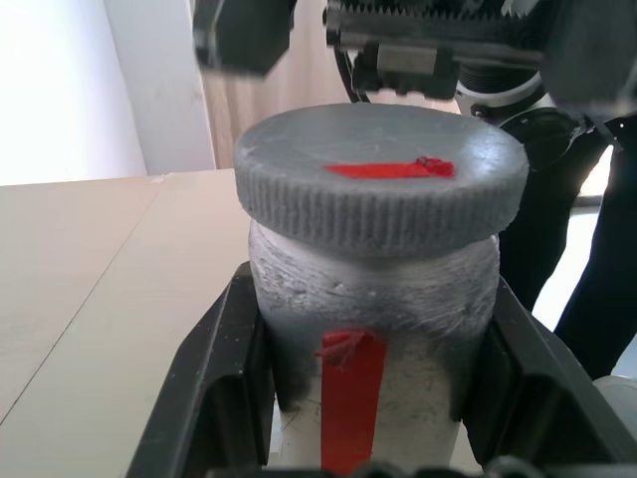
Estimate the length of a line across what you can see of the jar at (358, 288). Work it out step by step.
True size ≈ 3.9 cm
Edges: (257, 288), (495, 288)
Apparent size = 495 − 257 = 238 px
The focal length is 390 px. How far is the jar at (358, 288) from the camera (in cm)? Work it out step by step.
Depth = focal length × true size ÷ apparent size = 390 × 3.9 ÷ 238 = 6.4 cm
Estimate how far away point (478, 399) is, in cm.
7.0
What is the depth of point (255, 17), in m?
0.084
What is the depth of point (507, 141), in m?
0.065
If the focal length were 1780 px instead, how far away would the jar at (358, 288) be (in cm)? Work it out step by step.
Depth = focal length × true size ÷ apparent size = 1780 × 3.9 ÷ 238 = 29.2 cm
